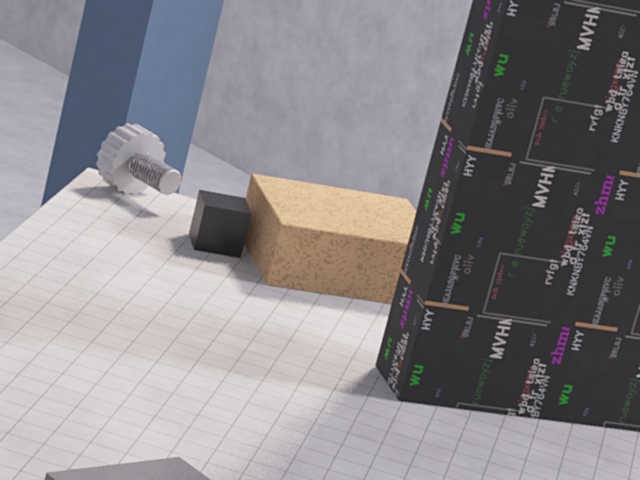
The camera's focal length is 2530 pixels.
[request] In terms of distance from the camera, does the spot at pixel column 397, row 183 exceed the box at column 327, row 238?
[A] No [B] Yes
[reply] B
[request] Kindly provide the distance between the block at column 219, row 223 and the spot at pixel column 523, row 120.
[A] 0.14 m [B] 0.30 m [C] 0.07 m
[reply] B
[request] Tell me the distance from the viewpoint to the spot at pixel column 534, row 383.
[A] 1.58 m [B] 2.28 m
[reply] A
[request] The block at column 219, row 223 is how far from the camera?
[A] 1.73 m [B] 3.79 m [C] 0.79 m
[reply] A
[request] Less than 3 m from the camera: is that where the bolt at column 136, row 162 is?
[A] No [B] Yes
[reply] B
[request] Depth reading at the spot at pixel column 181, row 458?
[A] 1.38 m [B] 2.54 m
[reply] A
[request] Can you tell how far the spot at pixel column 500, row 385 is from the camera?
[A] 0.81 m [B] 3.05 m [C] 1.57 m [D] 5.89 m
[reply] C
